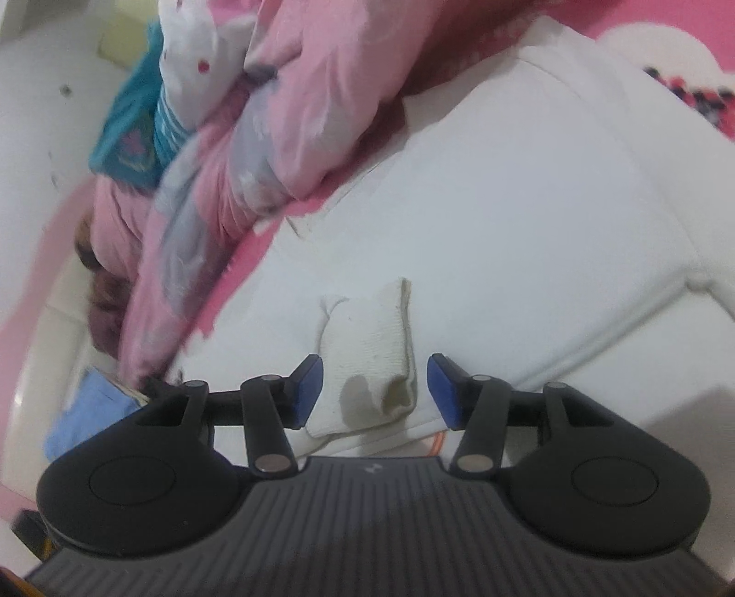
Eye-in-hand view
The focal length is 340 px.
Distance of the spot at (142, 319) from the lens?
=> 20.2 inches
Tell me if the spot at (472, 240) is farther away than the spot at (234, 340).
=> nope
Depth to the spot at (398, 340), please.
=> 6.6 inches
Is the spot at (621, 181) farther from the camera than the spot at (467, 490), or is it the other way around?
=> the spot at (621, 181)
Give me the depth of the spot at (202, 260).
=> 19.6 inches
